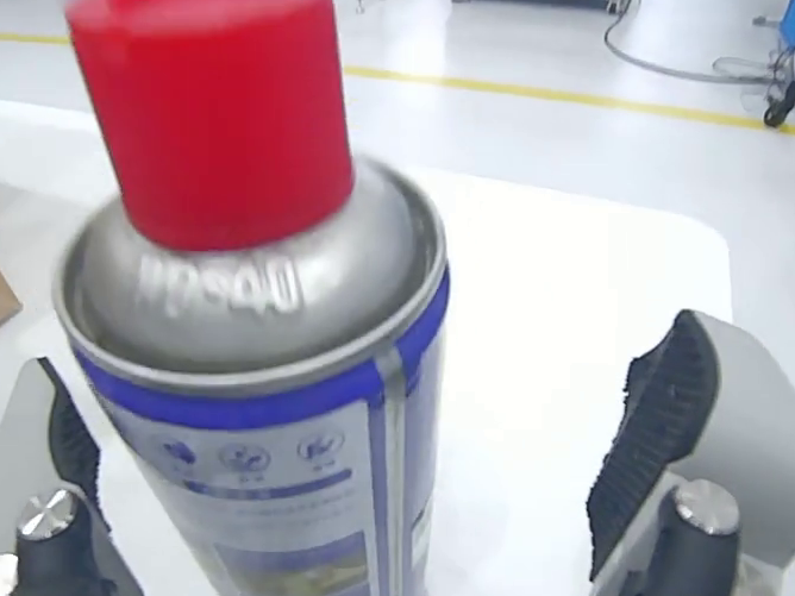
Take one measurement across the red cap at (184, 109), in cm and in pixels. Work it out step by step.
True size ≈ 3.0 cm
Edge pixels: (101, 130), (340, 72)
Size in the image = √((340 − 101)² + (130 − 72)²) = 246 px
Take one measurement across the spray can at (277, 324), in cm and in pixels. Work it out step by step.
True size ≈ 5.5 cm
Edge pixels: (59, 314), (441, 332)
Size in the image = √((441 − 59)² + (332 − 314)²) = 382 px
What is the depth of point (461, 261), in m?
0.333
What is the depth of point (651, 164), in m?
1.661
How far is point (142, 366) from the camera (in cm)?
7.6
